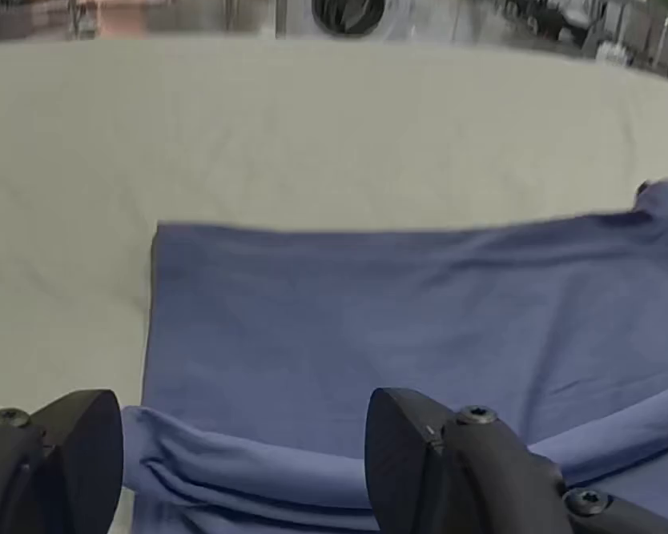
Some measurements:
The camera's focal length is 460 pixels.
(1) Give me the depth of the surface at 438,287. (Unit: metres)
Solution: 0.329 meters
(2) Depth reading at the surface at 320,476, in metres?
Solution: 0.205 meters
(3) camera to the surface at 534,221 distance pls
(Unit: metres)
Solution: 0.417 meters
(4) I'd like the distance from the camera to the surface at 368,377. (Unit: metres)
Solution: 0.266 meters
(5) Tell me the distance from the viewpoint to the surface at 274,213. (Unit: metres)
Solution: 0.374 meters
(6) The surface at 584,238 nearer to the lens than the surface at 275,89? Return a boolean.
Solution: true
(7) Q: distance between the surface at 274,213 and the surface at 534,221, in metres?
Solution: 0.248 meters
